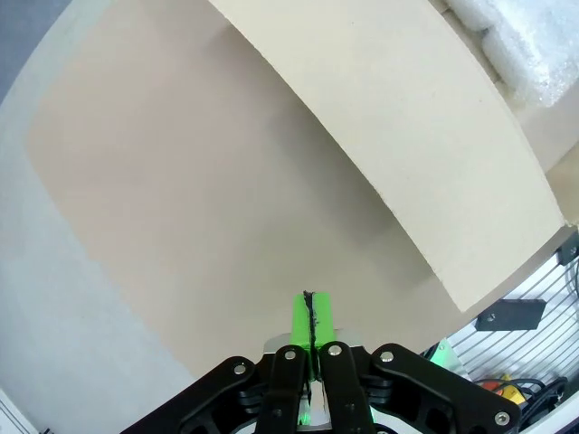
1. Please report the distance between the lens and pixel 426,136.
213 mm or so.
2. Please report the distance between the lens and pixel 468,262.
232 mm or so.
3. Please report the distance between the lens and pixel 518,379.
481 mm or so.
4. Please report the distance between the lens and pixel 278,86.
318 mm or so.
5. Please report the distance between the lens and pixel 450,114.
208 mm or so.
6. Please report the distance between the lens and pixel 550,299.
478 mm or so.
